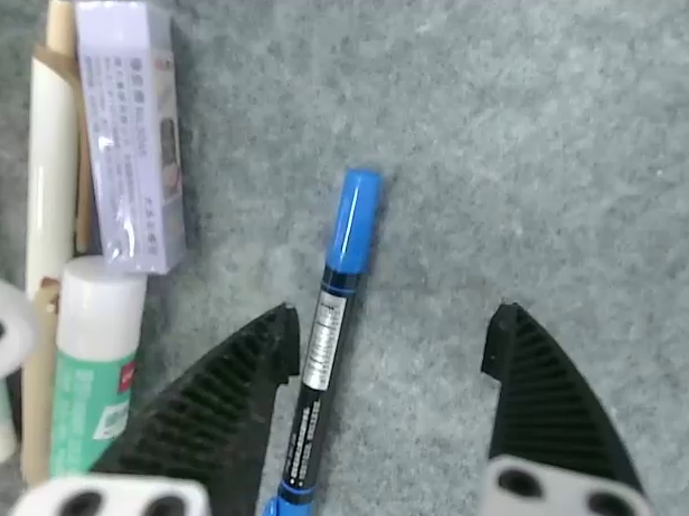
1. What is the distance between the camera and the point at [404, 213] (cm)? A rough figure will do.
~13 cm
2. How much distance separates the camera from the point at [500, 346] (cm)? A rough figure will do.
~11 cm
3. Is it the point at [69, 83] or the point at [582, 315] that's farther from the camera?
The point at [582, 315]
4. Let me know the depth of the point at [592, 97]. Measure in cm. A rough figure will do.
~12 cm
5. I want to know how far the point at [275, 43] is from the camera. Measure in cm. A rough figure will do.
~12 cm
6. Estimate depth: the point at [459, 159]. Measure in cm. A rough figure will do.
~13 cm
